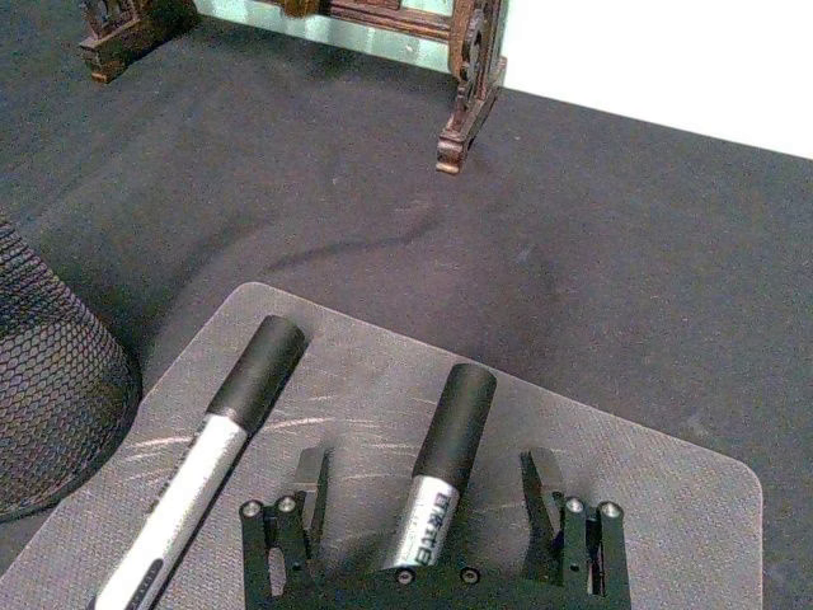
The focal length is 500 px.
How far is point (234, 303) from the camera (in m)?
0.231
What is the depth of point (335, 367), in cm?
21.0
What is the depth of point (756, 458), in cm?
18.9
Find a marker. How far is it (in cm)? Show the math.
Location: (241, 406)
Endpoints: (182, 461), (220, 484)
Apparent size = √((220 - 182)² + (484 - 461)²) = 44 px
True size ≈ 1.5 cm
Depth = focal length × true size / apparent size = 500 × 1.5 / 44 = 17.0 cm
